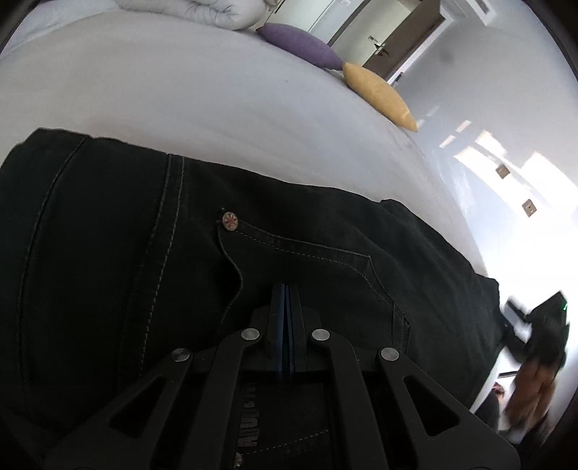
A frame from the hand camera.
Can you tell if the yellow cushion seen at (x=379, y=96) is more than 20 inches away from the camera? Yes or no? yes
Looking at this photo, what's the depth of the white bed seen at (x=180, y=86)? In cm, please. 23.0 centimeters
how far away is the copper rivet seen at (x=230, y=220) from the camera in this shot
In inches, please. 5.0 inches
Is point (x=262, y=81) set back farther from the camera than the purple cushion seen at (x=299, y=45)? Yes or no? no
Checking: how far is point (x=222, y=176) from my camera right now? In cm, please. 14.0 centimeters
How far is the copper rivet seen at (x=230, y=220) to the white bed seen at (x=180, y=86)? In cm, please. 24.2 centimeters
